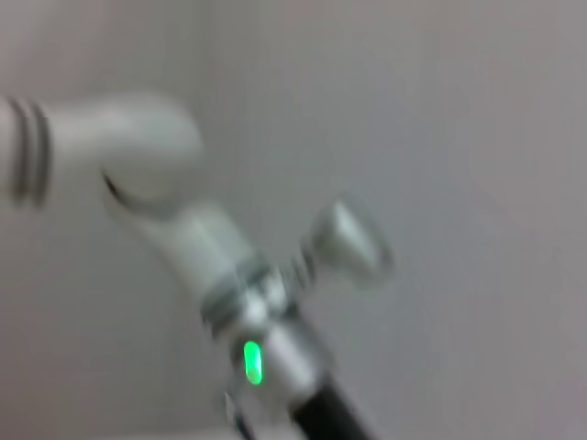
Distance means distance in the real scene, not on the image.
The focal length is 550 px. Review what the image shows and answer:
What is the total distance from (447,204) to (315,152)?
6.74 inches

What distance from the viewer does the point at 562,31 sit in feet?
1.826

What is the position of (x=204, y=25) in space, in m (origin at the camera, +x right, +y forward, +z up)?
(-0.122, 0.713, 0.250)

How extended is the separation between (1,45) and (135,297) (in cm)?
37.3

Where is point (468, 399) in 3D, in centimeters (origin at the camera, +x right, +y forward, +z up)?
(17.4, 57.9, -18.4)

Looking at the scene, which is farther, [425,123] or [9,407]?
[9,407]

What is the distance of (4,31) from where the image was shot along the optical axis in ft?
2.287

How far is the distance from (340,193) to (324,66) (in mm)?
155

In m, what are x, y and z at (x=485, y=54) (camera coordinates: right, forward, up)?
(0.196, 0.592, 0.176)

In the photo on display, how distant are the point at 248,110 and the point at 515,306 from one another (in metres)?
0.393

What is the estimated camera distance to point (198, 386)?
2.604 feet

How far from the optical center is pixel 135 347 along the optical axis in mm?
821

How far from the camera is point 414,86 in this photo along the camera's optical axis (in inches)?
24.82

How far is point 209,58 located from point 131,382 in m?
0.479

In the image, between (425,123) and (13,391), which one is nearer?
(425,123)

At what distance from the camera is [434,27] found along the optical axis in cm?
61.3

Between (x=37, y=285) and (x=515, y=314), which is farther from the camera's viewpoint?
(x=37, y=285)

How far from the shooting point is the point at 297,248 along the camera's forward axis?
0.697 meters

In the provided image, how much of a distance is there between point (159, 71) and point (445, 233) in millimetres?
417

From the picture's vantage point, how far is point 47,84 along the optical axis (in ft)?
2.371

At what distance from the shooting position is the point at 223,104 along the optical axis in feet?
2.336
